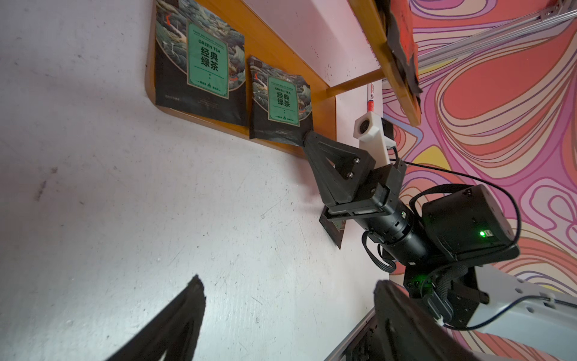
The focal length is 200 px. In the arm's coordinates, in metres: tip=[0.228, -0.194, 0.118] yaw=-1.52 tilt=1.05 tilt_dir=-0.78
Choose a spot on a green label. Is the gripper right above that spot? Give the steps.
Green label: pixel (207, 49)
Where the gripper would land: (183, 259)
Gap right in the image ~ -0.003 m
Gap up in the image ~ 0.163 m
Image right, in the arm's axes = (cos(yaw), sin(yaw)) = (cos(-1.52), sin(-1.52)) = (0.051, -0.999)
Image up, in the arm's axes = (-sin(yaw), cos(yaw)) = (0.999, 0.051)
Move = gap right * image right + gap up * image up = -0.003 * (0.051, -0.999) + 0.163 * (0.999, 0.051) = (0.163, 0.011) m
Goal = tip + move = (0.228, -0.194) + (0.163, 0.011) = (0.391, -0.183) m
Distance to move = sqrt(0.163**2 + 0.011**2) = 0.163 m
Lined up (within 0.02 m)? 0.163 >= 0.02, so no
